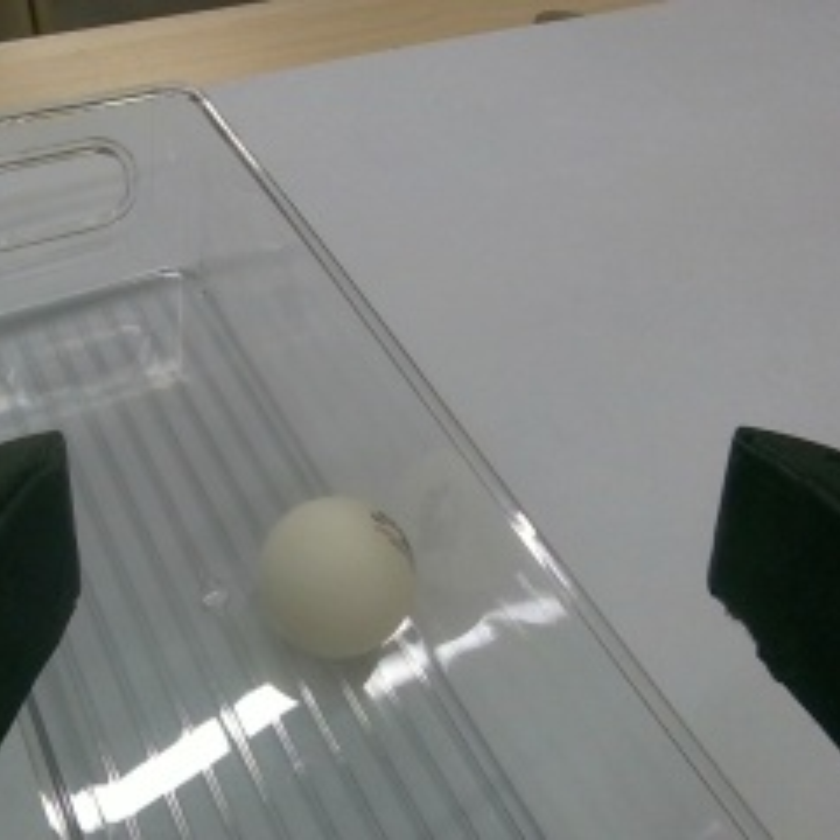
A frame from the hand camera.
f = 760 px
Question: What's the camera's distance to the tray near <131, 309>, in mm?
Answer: around 268mm

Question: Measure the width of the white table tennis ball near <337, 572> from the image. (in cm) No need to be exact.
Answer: around 4cm

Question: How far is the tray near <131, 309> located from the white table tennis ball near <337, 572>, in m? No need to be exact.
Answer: around 0.13m

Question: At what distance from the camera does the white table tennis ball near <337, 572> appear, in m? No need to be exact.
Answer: around 0.18m

